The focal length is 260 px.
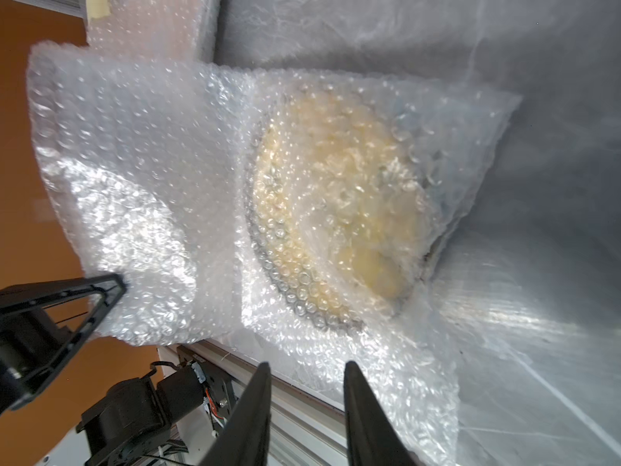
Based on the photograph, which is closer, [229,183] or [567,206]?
[567,206]

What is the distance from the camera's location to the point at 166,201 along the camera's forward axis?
191mm

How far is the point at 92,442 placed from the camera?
332 mm

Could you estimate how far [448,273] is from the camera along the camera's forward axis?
14.2 centimetres

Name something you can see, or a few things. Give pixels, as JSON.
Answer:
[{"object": "yellow plate", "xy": [338, 193]}]

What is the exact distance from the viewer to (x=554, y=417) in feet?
0.405

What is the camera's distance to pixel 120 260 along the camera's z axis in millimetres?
191

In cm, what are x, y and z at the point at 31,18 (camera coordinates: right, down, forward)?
(-58.8, -42.2, 53.5)

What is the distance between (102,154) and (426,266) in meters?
0.214

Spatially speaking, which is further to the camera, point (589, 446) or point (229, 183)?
point (229, 183)

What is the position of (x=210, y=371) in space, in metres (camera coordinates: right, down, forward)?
(-0.157, 0.201, 0.411)

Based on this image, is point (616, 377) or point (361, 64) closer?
point (616, 377)

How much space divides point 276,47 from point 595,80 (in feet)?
0.585

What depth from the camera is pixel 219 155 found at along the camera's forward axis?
20.3 cm

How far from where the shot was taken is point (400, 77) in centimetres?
13.7

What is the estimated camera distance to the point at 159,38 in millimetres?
220

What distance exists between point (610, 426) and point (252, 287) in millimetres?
213

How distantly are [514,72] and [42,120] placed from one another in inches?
9.88
